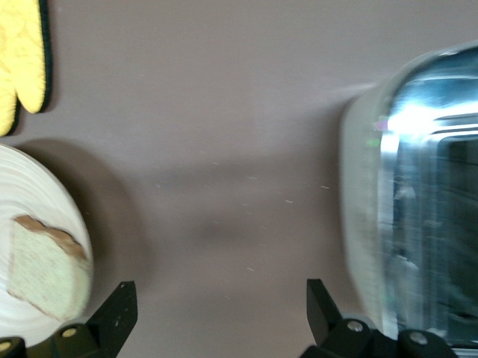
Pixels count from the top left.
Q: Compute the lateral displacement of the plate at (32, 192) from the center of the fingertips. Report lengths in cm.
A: Roughly 28.5 centimeters left for the plate at (32, 192).
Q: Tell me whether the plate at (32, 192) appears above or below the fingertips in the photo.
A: The plate at (32, 192) appears above the fingertips in the photo.
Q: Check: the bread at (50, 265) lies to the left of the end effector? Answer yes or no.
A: yes
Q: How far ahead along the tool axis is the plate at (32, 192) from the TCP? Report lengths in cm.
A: 25.2 centimeters ahead.
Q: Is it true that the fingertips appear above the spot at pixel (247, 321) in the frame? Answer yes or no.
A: Yes.
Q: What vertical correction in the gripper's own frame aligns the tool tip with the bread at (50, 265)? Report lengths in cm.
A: It's 8.8 centimeters down in the gripper's frame.
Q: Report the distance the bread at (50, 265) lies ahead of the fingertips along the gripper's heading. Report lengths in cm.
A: Approx. 23.4 centimeters.
